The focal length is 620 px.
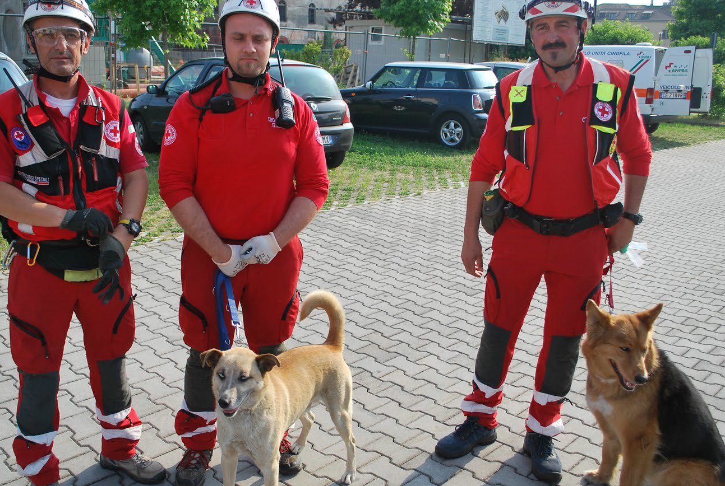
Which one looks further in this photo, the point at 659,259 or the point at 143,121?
the point at 143,121

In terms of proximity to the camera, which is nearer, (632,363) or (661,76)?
(632,363)

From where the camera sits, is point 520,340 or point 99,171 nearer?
point 99,171

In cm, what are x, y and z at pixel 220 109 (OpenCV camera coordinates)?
(-69, -65, 302)

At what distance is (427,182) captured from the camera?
38.2 ft

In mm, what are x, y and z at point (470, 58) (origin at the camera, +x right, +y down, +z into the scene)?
(5396, -9304, 31931)

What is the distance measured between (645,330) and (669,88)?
17736 millimetres

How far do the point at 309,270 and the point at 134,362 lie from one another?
2.64 m

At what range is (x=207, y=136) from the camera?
303cm

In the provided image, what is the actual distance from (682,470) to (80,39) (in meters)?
3.63

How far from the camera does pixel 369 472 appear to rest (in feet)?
11.6

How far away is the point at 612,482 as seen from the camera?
3.49 metres

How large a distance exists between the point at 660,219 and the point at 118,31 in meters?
13.1

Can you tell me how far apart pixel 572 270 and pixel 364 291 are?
3.22 metres

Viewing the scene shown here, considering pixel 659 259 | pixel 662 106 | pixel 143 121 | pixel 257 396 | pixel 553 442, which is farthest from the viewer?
pixel 662 106

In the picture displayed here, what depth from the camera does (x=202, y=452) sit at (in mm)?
3390

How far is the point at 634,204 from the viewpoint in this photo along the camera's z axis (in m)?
3.55

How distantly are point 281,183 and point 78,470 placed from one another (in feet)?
6.52

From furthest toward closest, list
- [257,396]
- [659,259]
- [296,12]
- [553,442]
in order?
[296,12], [659,259], [553,442], [257,396]

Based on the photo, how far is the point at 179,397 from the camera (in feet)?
13.9

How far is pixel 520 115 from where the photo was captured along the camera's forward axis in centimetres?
343

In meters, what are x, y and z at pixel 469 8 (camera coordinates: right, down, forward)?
(5.97, -13.17, 35.53)

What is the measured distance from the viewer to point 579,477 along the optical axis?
141 inches
